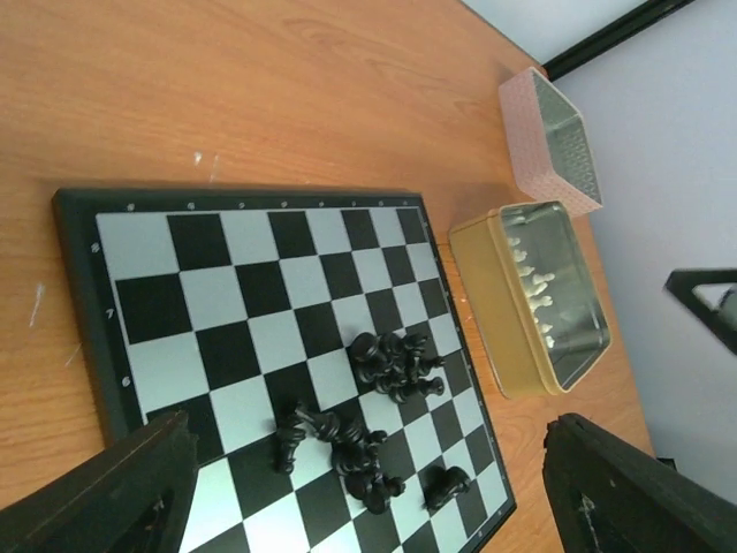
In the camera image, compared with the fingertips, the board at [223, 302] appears higher.
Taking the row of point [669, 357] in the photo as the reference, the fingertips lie below it.
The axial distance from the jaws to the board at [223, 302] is 0.143m.
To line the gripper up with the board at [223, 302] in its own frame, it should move 0.079m left and 0.043m down.
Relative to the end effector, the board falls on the left.
